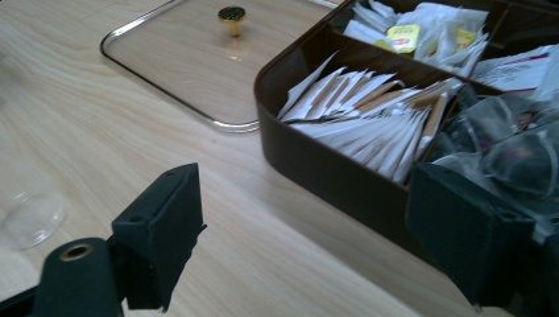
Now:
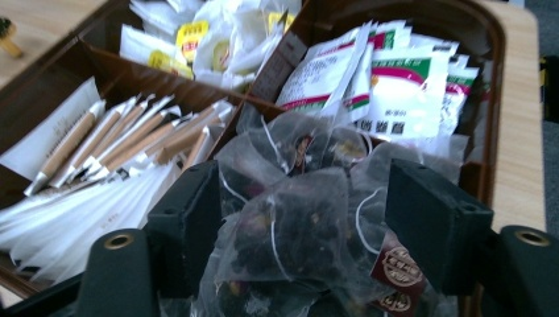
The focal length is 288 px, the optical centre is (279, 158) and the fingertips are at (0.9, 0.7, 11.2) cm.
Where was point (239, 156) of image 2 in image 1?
[481, 114]
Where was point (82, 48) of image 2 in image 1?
[325, 31]
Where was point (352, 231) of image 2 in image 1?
out of view
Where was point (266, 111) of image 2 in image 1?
[482, 91]
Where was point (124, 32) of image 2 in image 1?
[351, 24]
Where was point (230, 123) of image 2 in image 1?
[454, 95]
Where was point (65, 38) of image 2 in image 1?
[321, 22]
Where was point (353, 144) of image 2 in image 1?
out of view
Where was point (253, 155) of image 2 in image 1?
[493, 116]
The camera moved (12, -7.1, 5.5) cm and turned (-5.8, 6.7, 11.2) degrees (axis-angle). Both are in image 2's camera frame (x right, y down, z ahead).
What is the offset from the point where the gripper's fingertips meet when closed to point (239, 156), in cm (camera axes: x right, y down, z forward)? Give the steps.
Match in image 1: (481, 114)
Lens distortion: small
Without the rotation = (481, 114) rotated by (5.8, -6.7, -11.2) degrees = (425, 54)
Parallax in x = 425 - 239 = 186 px
Pixels from centre = 425 - 279 = 146 px
Depth = (focal length × move right - pixels from centre × move ahead) / parallax = (288 × 12 - 146 × 5.5) / 186 = (3456 - 803) / 186 = 2653 / 186 = 14.3 cm
Right of the camera = (x - centre x) × depth / focal length = (239 - 279) × 14.3 / 288 = -2.0 cm
Down from the camera = (y - centre y) × depth / focal length = (156 - 158) × 14.3 / 288 = -0.1 cm
Offset = (right, down, depth) - fingertips = (-2.0, -0.1, 14.3) - (0.9, 0.7, 11.2) = (-2.9, -0.8, 3.1) cm
Would the fingertips close on that exact spot? no
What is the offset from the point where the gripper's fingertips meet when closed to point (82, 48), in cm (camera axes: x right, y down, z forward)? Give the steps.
Match in image 1: (325, 31)
Lens distortion: small
Without the rotation = (325, 31) rotated by (5.8, -6.7, -11.2) degrees = (263, -8)
Parallax in x = 263 - 82 = 181 px
Pixels from centre = 263 - 279 = -16 px
Depth = (focal length × move right - pixels from centre × move ahead) / parallax = (288 × 12 - (-16) × 5.5) / 181 = (3456 - (-88)) / 181 = 3544 / 181 = 19.6 cm
Right of the camera ≈ -13.6 cm
Down from the camera ≈ -7.6 cm
Offset = (right, down, depth) - fingertips = (-13.6, -7.6, 19.6) - (0.9, 0.7, 11.2) = (-14.5, -8.3, 8.4) cm
Would the fingertips close on that exact spot? no
